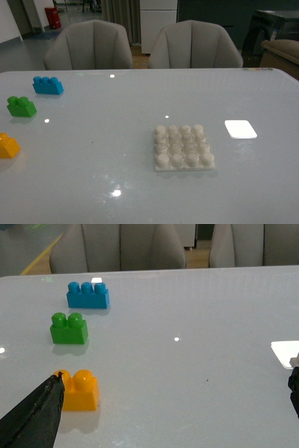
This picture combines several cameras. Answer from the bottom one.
Check the distance from my fingertips to the yellow block near (79,390). No need to be exact. Reply in plain English.

Looks like 0.31 meters.

